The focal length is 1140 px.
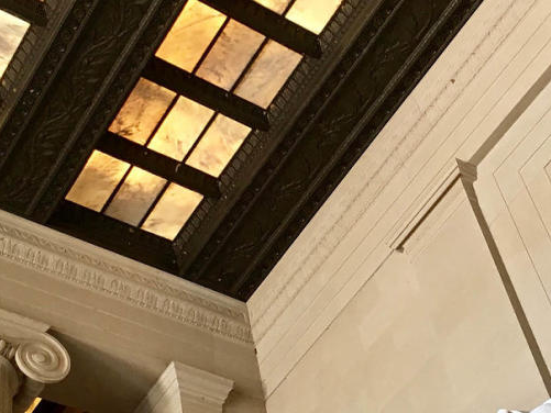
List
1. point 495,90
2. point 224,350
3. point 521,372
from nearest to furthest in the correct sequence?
point 521,372, point 495,90, point 224,350

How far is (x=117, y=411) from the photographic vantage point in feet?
31.1

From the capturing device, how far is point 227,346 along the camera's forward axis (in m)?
9.88

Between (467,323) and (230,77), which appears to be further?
(230,77)

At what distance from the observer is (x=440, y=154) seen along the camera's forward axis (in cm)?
858

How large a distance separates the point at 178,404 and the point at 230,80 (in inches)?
103

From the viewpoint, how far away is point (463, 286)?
25.6ft

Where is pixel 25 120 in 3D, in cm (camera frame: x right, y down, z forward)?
(-192, -66, 902)

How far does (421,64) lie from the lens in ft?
29.8

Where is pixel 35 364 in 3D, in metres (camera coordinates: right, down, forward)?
(-1.75, 1.16, 8.42)

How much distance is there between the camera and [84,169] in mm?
9579

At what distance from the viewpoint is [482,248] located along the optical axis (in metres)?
7.76

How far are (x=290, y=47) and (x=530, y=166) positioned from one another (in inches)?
89.5

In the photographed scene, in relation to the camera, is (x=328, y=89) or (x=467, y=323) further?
(x=328, y=89)

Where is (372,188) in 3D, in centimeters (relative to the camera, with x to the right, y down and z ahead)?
(79, -15, 930)

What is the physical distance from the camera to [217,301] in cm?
1013

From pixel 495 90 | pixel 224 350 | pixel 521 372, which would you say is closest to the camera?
pixel 521 372

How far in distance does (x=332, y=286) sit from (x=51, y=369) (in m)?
2.35

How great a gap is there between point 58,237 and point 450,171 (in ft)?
11.0

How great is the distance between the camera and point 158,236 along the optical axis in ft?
33.2

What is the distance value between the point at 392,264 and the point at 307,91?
157cm

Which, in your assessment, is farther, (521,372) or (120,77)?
(120,77)

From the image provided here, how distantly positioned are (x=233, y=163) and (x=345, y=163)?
94 centimetres
